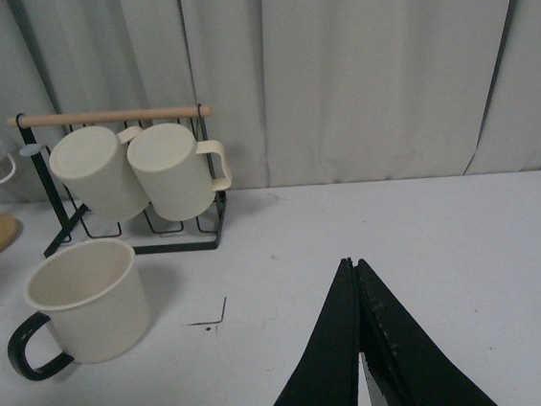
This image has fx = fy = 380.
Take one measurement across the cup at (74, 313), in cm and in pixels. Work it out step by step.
Real size ≈ 11.0 cm
Opposite edges: (56, 254), (89, 362)
Size in the image = √((89 − 56)² + (362 − 254)²) = 113 px
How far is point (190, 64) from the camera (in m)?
0.51
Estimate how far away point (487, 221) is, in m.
0.56
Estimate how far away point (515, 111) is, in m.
0.58
